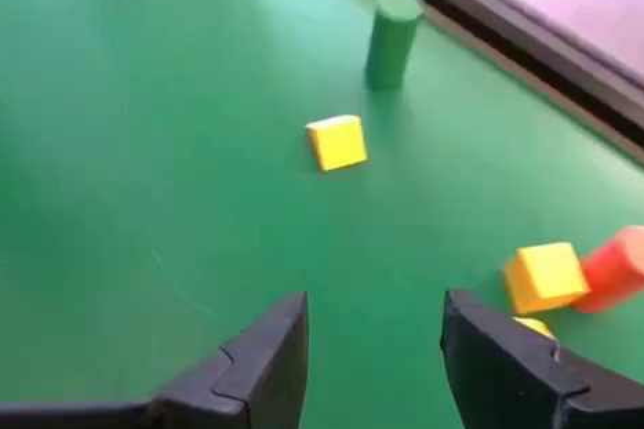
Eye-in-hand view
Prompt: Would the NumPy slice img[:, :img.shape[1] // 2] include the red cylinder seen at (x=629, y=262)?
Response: No

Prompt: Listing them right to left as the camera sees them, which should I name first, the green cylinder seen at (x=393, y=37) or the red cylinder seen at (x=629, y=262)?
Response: The red cylinder

